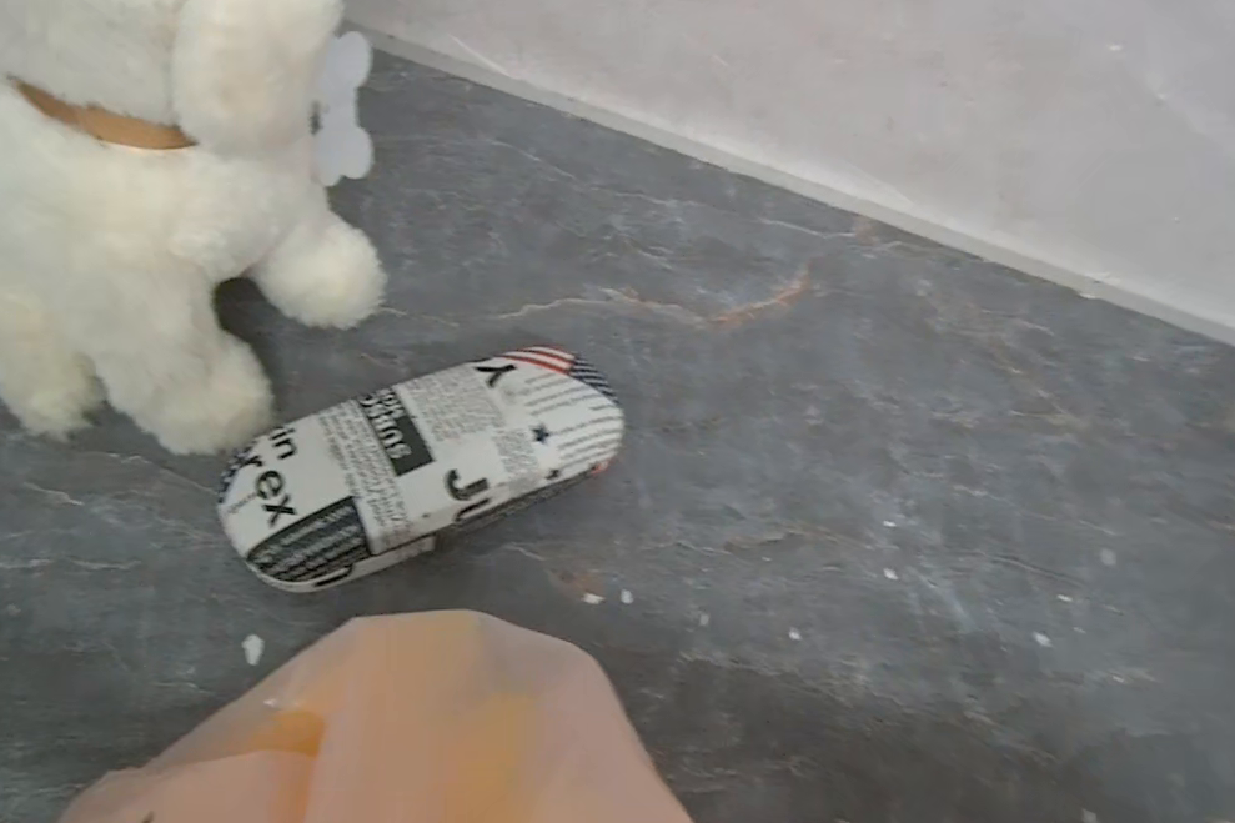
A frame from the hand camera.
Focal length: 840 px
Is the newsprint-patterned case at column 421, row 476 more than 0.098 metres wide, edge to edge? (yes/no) no
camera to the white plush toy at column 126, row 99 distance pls The white plush toy at column 126, row 99 lies at roughly 24 centimetres from the camera.
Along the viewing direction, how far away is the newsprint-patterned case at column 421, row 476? The newsprint-patterned case at column 421, row 476 appears at a camera distance of 31 centimetres.
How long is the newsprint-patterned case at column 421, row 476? Measured end to end, the newsprint-patterned case at column 421, row 476 is approximately 16 centimetres.
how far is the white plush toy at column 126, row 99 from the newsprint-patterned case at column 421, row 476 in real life The estimated distance from the white plush toy at column 126, row 99 to the newsprint-patterned case at column 421, row 476 is 14 centimetres.
